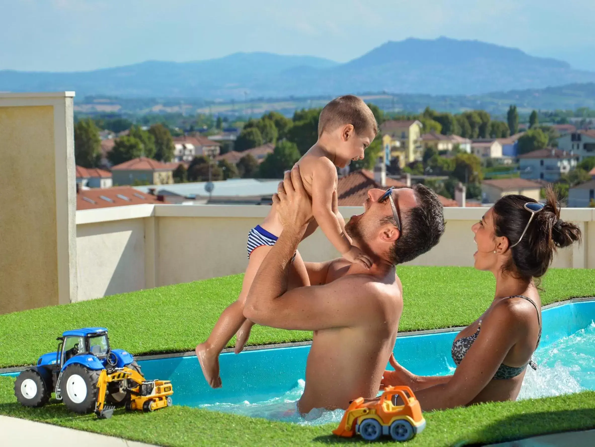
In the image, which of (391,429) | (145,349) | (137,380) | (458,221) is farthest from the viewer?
(458,221)

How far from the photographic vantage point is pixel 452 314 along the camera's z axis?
19.2 ft

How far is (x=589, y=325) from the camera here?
652 cm

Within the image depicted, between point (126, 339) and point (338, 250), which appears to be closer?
point (338, 250)

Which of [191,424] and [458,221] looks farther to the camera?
[458,221]

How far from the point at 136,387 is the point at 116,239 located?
6.25 metres

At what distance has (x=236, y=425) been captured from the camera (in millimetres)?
2914

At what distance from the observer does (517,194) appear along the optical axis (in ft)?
10.6

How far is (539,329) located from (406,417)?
888mm

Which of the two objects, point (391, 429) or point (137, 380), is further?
point (137, 380)

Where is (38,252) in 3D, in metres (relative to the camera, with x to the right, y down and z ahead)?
(-2.81, 0.32, 7.87)

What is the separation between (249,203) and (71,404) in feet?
235

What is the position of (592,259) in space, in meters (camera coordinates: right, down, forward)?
(3.64, 0.45, 8.95)

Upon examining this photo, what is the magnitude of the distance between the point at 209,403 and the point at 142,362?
52 centimetres

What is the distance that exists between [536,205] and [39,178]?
6.07 metres

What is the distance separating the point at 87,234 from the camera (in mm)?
8672

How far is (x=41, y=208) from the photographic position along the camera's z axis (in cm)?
779

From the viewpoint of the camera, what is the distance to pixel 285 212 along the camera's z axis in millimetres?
2982

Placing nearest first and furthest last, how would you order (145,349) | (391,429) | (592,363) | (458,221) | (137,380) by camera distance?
(391,429) → (137,380) → (145,349) → (592,363) → (458,221)

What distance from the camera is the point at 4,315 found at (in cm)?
618

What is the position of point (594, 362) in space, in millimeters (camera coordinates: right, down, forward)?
(2411, 1127, 5883)

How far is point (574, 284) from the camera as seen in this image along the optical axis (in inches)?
283

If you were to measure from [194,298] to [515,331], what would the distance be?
436cm
